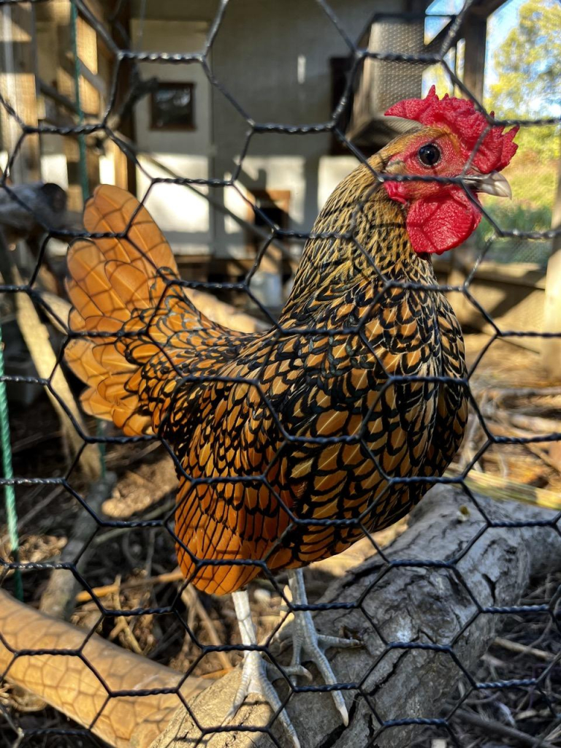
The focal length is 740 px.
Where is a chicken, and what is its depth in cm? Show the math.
Location: (304, 375)
Opposite edges: (182, 568), (447, 97)
Size in pixels = √((447 − 182)² + (568 − 97)²) = 540 px
Real size ≈ 26.0 cm
Distance = focal length × real size ÷ size in pixels = 740 × 26.0 ÷ 540 = 35.6 cm
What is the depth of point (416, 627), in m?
0.40
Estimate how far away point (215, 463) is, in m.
0.39
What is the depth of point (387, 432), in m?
0.33
